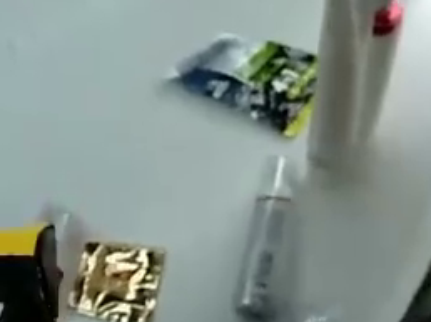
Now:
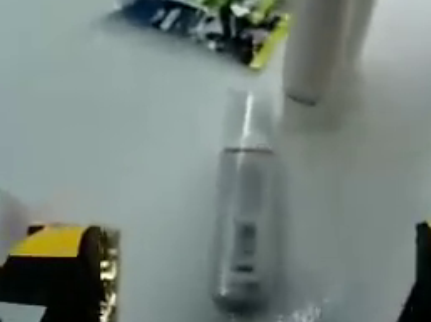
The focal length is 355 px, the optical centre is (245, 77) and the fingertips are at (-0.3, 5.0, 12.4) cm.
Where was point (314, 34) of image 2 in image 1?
[331, 114]
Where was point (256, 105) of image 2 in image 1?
[286, 166]
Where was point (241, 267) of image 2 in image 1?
[260, 284]
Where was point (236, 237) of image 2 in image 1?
[259, 262]
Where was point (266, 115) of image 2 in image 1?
[293, 174]
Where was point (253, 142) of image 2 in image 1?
[282, 193]
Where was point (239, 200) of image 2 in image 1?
[265, 236]
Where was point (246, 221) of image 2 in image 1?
[267, 250]
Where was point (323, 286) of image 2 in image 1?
[324, 308]
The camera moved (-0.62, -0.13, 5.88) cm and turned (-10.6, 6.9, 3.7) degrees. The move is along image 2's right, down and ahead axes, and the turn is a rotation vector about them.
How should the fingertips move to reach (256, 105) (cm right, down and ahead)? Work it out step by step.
In image 1: (286, 166)
Lens distortion: too large to triangulate
Depth ≈ 23.3 cm
Right of the camera = (x - centre x) * depth / focal length = (256 - 245) * 23.3 / 355 = 0.7 cm
Down from the camera = (y - centre y) * depth / focal length = (105 - 77) * 23.3 / 355 = 1.8 cm
From the fingertips = (right, down, depth) - fingertips = (0.7, 1.8, 23.3) - (-0.3, 5.0, 12.4) = (1.0, -3.2, 10.9) cm
If I closed now, would that point be between the fingertips? no
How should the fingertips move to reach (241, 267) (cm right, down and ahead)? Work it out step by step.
In image 1: (260, 284)
Lens distortion: too large to triangulate
Depth ≈ 14.8 cm
Right of the camera ≈ -0.2 cm
Down from the camera ≈ 8.8 cm
From the fingertips = (right, down, depth) - fingertips = (-0.2, 8.8, 14.8) - (-0.3, 5.0, 12.4) = (0.1, 3.8, 2.4) cm
If I closed now, would that point be between the fingertips? no
